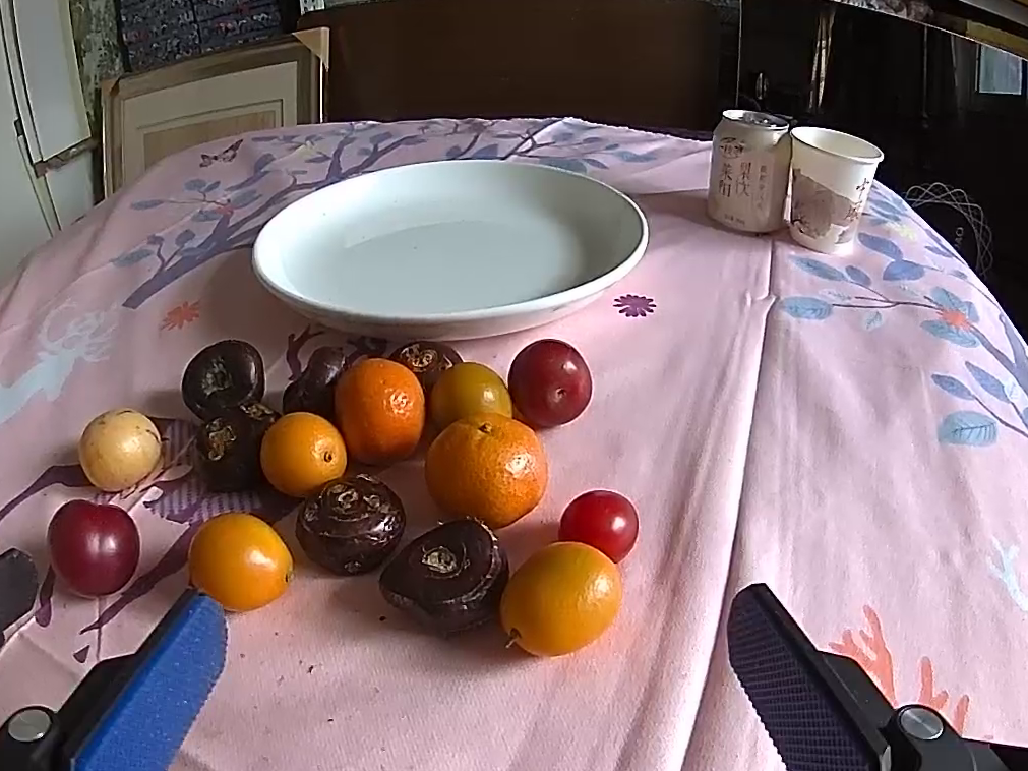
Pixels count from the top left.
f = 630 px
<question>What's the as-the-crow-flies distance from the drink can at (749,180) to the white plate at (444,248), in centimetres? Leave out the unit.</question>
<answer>23.7</answer>
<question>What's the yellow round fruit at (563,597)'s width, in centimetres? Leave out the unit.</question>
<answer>4.0</answer>
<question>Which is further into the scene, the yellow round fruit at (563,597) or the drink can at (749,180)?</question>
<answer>drink can</answer>
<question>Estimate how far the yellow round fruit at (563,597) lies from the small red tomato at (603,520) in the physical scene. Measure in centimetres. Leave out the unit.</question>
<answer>4.0</answer>
